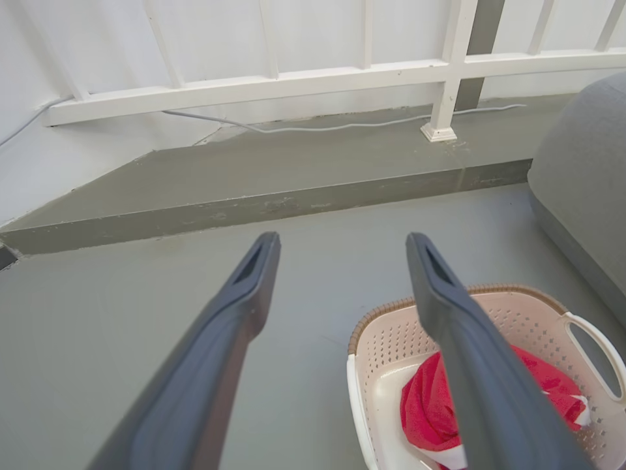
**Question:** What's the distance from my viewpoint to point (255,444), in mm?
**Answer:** 441 millimetres

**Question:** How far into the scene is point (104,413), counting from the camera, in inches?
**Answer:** 19.0 inches

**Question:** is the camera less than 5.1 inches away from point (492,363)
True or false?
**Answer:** true

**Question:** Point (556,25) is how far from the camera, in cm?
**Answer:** 83.7 centimetres

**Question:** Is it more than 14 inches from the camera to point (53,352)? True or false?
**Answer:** true

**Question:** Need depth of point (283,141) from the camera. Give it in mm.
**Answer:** 822 millimetres

